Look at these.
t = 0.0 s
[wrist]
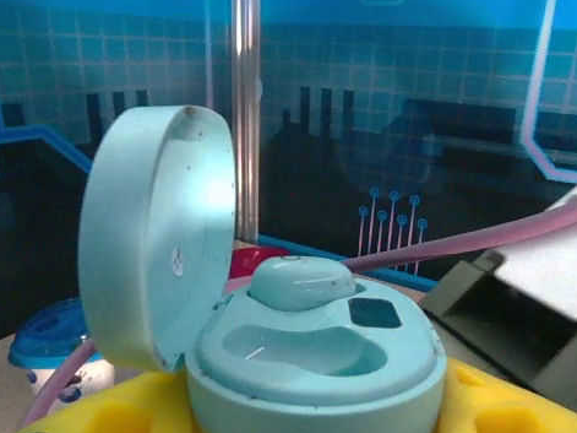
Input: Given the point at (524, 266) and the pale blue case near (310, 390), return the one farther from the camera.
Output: point at (524, 266)
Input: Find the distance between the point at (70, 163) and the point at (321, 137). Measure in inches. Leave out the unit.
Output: 16.4
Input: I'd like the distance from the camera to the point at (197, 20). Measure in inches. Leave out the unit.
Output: 31.6
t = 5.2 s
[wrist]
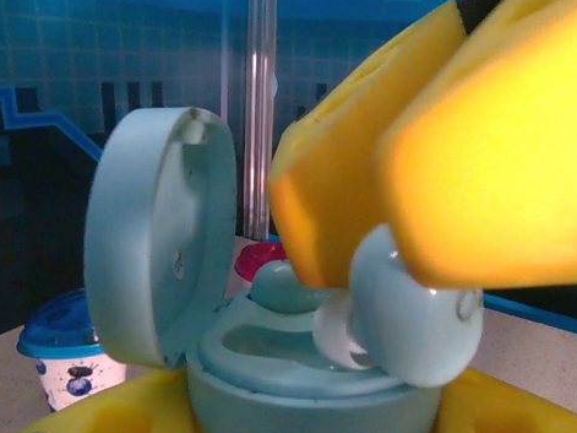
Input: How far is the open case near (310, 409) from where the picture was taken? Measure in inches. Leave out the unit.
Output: 2.2
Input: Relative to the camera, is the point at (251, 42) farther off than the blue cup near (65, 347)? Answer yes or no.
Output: Yes
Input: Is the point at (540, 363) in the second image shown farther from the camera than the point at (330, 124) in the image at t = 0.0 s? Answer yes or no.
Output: No
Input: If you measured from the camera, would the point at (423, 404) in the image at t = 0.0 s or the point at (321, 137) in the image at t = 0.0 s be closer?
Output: point at (423, 404) in the image at t = 0.0 s
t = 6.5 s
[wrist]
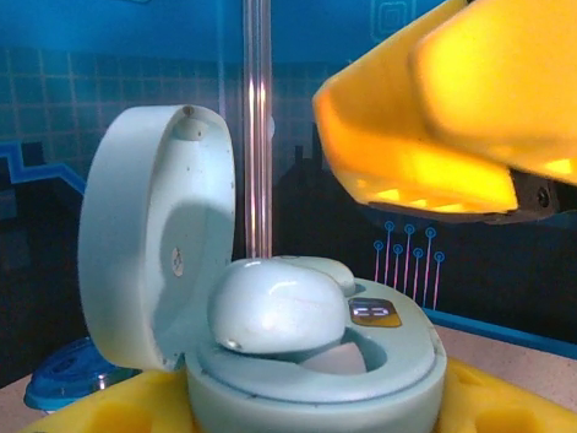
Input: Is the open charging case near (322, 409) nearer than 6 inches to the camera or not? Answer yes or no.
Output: Yes
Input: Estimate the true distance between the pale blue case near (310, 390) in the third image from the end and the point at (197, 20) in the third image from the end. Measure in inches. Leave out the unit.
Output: 33.0
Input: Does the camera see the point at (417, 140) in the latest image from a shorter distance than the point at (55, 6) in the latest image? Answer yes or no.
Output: Yes
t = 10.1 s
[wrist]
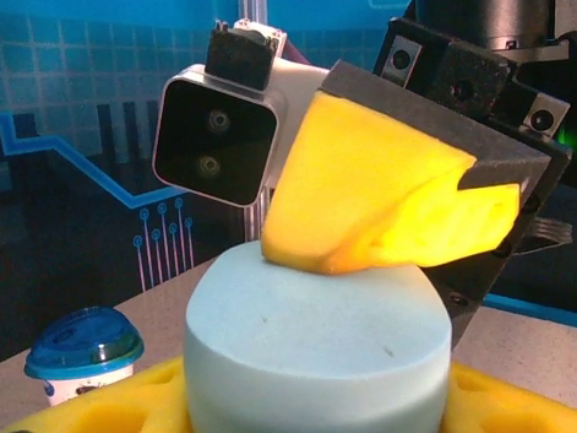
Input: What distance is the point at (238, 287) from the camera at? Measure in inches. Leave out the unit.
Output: 3.1
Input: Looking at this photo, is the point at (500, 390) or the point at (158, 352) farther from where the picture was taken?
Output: point at (158, 352)
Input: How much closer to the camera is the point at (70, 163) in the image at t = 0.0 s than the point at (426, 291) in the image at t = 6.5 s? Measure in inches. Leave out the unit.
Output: 6.0
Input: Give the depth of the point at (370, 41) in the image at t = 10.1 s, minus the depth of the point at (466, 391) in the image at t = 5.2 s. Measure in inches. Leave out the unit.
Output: 27.5
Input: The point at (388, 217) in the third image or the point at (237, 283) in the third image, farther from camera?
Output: point at (388, 217) in the third image
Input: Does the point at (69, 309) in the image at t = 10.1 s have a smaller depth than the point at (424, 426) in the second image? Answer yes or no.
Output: No
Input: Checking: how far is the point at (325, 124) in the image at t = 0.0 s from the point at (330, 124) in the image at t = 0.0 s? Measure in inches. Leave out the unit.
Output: 0.4
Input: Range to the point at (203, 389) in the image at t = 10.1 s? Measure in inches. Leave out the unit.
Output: 2.6
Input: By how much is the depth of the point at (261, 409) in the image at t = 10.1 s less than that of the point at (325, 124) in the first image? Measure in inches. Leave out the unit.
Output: 31.2
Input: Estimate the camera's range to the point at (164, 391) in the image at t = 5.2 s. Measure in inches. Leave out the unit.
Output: 2.8
